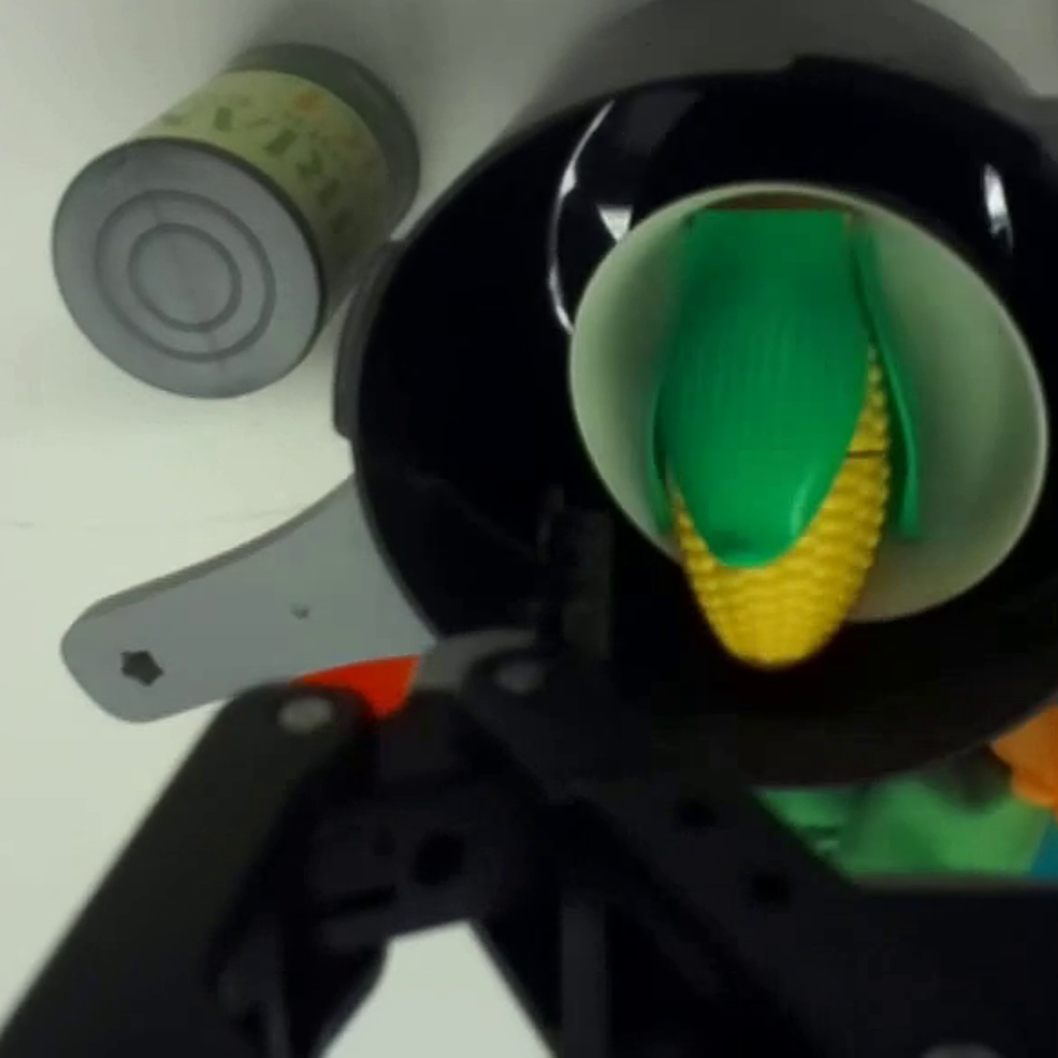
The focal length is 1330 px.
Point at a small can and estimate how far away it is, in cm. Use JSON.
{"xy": [225, 219], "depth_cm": 20.3}
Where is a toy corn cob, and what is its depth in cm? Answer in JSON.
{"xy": [778, 449], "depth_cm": 17.5}
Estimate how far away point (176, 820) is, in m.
0.101
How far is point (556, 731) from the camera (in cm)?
11.2
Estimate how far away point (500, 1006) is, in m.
0.386
